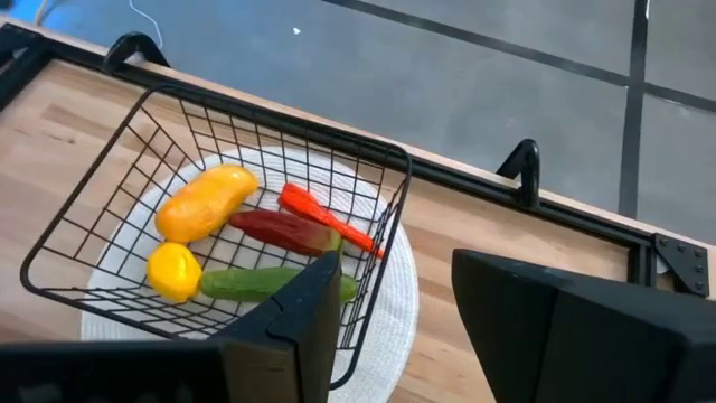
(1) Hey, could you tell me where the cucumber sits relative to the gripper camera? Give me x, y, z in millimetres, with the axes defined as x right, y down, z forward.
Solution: [-135, 85, 376]
